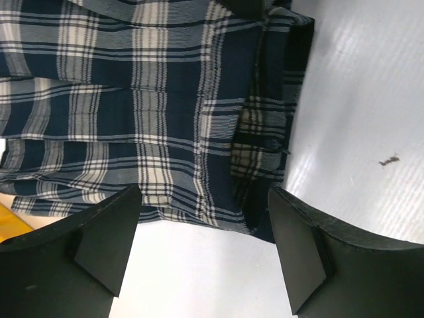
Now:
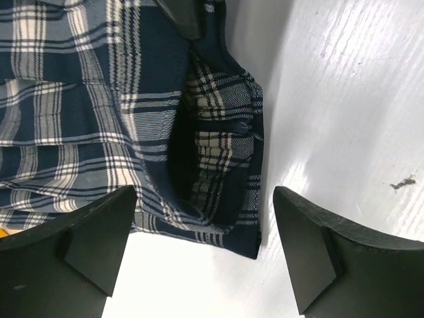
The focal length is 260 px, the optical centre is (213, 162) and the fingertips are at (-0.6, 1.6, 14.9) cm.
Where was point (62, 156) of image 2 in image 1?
[90, 151]
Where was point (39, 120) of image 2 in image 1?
[74, 117]
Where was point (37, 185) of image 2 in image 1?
[67, 179]
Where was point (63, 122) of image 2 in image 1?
[100, 121]
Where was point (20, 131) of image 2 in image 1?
[50, 126]
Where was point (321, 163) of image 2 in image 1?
[326, 146]
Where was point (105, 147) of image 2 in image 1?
[138, 147]
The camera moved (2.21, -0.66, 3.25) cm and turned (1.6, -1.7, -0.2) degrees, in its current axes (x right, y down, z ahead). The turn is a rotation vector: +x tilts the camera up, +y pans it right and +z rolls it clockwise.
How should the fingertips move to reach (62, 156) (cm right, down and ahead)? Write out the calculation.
Match in image 1: (90, 151)
Lens distortion: small
Corrected for the turn = (90, 151) rotated by (-1.6, 1.7, 0.2) degrees = (99, 158)
Disparity in x = 99 - 62 = 37 px
Pixels from centre = 99 - 213 = -114 px
Depth = (focal length × move right - pixels from centre × move ahead) / disparity = (260 × 2.21 - (-114) × 3.25) / 37 = (574.6 - (-370.5)) / 37 = 945.1 / 37 = 25.5 cm
Right of the camera ≈ -15.0 cm
Down from the camera ≈ -0.7 cm
From the fingertips = (right, down, depth) - fingertips = (-15.0, -0.7, 25.5) - (-0.6, 1.6, 14.9) = (-14.4, -2.3, 10.6) cm
Would the fingertips close on that exact spot? no
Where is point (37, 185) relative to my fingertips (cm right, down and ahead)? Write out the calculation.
Match in image 1: (67, 179)
Lens distortion: small
Corrected for the turn = (67, 179) rotated by (-1.6, 1.7, 0.2) degrees = (77, 185)
Disparity in x = 77 - 37 = 40 px
Pixels from centre = 77 - 213 = -136 px
Depth = (focal length × move right - pixels from centre × move ahead) / disparity = (260 × 2.21 - (-136) × 3.25) / 40 = (574.6 - (-442)) / 40 = 1016.6 / 40 = 25.4 cm
Right of the camera ≈ -17.4 cm
Down from the camera ≈ 2.3 cm
From the fingertips = (right, down, depth) - fingertips = (-17.4, 2.3, 25.4) - (-0.6, 1.6, 14.9) = (-16.8, 0.7, 10.5) cm
Would the fingertips close on that exact spot? no
